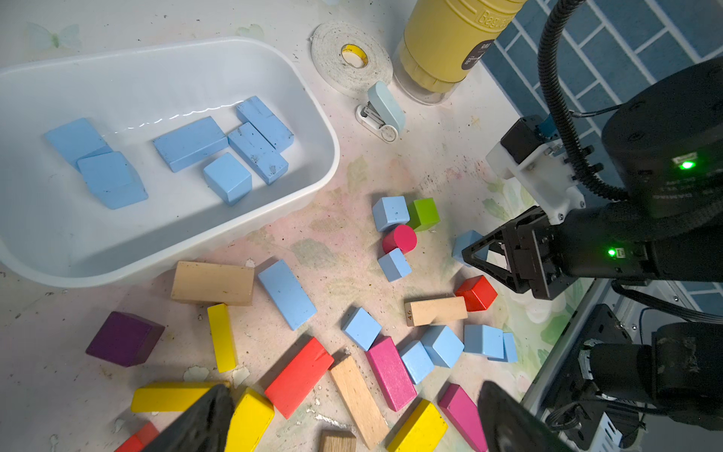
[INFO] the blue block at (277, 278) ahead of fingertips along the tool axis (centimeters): 13.9
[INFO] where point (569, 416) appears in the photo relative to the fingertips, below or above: below
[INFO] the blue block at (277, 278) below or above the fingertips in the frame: above
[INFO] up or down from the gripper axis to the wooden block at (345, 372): down
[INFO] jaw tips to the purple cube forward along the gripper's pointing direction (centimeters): 7.3
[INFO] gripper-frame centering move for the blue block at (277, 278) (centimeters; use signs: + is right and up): [-7.3, -5.1]
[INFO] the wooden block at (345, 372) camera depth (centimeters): 24.0
